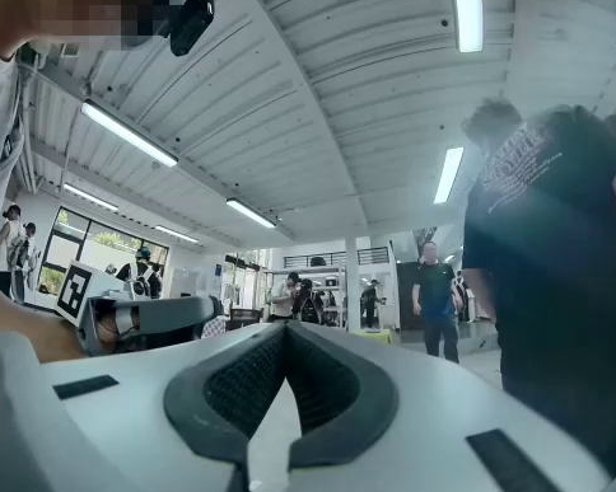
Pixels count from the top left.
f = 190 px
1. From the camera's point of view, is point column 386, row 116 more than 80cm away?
Yes
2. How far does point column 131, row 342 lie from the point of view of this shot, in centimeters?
Approximately 14.3cm.
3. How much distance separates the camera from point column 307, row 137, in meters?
2.053m.
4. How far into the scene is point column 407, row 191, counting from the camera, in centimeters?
The camera is 312.2cm from point column 407, row 191.
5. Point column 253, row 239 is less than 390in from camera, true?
Yes
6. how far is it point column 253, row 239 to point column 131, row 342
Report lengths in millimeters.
5191mm
